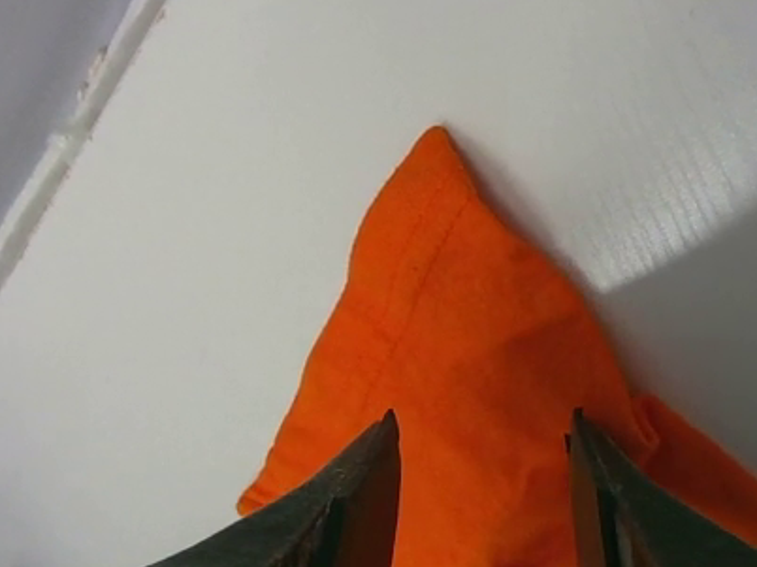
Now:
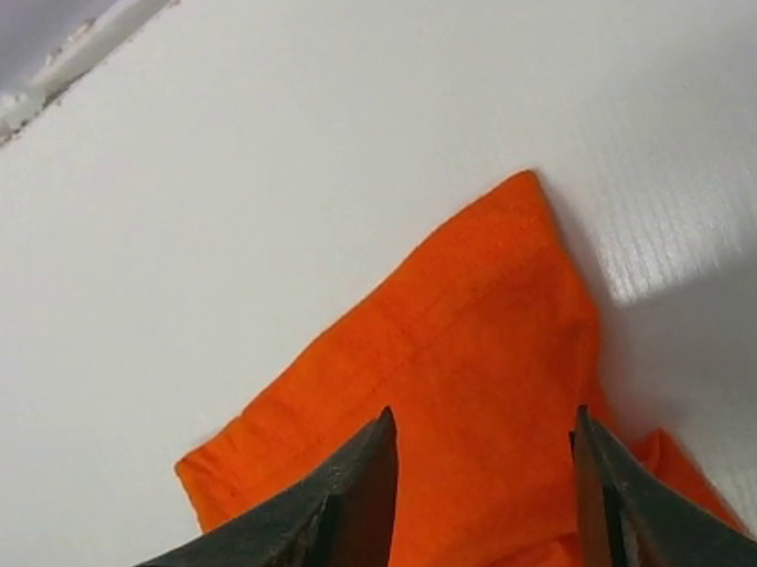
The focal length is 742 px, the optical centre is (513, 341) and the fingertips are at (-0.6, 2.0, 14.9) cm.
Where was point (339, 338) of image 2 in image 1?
[324, 350]
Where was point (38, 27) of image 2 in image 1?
[60, 64]
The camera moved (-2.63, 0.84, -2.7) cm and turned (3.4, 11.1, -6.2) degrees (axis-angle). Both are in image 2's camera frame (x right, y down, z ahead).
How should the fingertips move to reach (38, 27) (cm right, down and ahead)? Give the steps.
Same point in image 1: (60, 64)
Lens distortion: small
Without the rotation = (60, 64) rotated by (-3.4, -11.1, 6.2) degrees = (-115, 15)
Disparity in x = -115 − 38 = -153 px
Pixels from centre = -115 − 513 = -628 px
Depth = (focal length × move right − pixels from centre × move ahead) ÷ disparity = (742 × (-2.63) − (-628) × (-2.7)) ÷ (-153) = (-1951.46 − 1695.6) ÷ (-153) = -3647.06 ÷ (-153) = 23.8 cm
Right of the camera ≈ -15.5 cm
Down from the camera ≈ -10.3 cm
Offset = (right, down, depth) − fingertips = (-15.5, -10.3, 23.8) − (-0.6, 2.0, 14.9) = (-14.9, -12.3, 8.9) cm
Between the fingers? no
